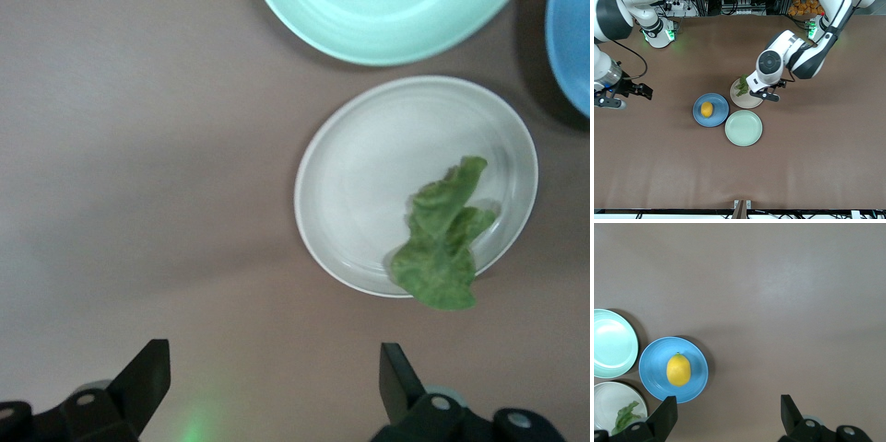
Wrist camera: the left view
### Estimate the distance from the fingertips to the beige plate at column 358, row 183. (Unit: millimeters) Roughly is fine.
193 mm.

### Estimate the distance from the fingertips to the empty mint-green plate at column 388, row 28. (Unit: millimeters) Roughly is fine.
232 mm.

